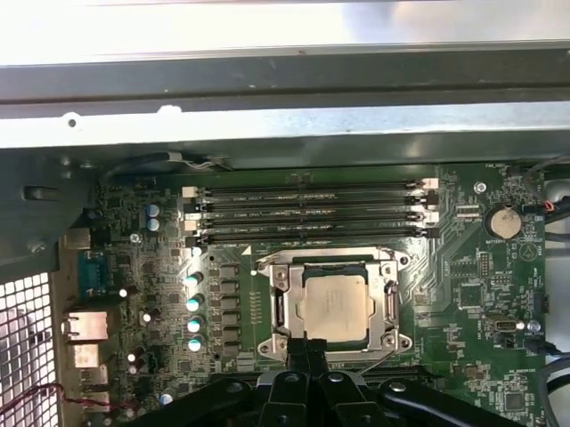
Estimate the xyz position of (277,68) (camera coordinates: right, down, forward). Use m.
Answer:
(-0.001, -0.034, 0.080)

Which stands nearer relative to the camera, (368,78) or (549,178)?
(368,78)

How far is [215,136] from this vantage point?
8.2 cm

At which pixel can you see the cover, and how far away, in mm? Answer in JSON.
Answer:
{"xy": [278, 307], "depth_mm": 230}

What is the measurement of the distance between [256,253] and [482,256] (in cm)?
15.0

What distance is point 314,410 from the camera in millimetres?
113

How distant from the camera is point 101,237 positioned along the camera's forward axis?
8.72 inches

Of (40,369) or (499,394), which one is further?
(499,394)

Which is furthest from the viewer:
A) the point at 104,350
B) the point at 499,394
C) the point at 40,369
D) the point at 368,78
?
the point at 499,394

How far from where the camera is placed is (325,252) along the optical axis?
9.10 inches

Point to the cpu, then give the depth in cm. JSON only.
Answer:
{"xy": [334, 307], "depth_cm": 22.6}

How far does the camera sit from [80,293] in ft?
0.72

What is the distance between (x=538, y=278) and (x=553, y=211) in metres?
0.05

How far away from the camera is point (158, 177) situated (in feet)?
0.75

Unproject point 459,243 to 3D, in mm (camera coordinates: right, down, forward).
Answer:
(117, 17, 233)

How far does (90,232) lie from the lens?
20.8cm

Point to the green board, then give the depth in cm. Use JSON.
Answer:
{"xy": [481, 268], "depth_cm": 23.4}

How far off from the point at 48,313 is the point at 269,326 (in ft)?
0.42

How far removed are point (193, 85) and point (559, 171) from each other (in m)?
0.27

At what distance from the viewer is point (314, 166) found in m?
0.23
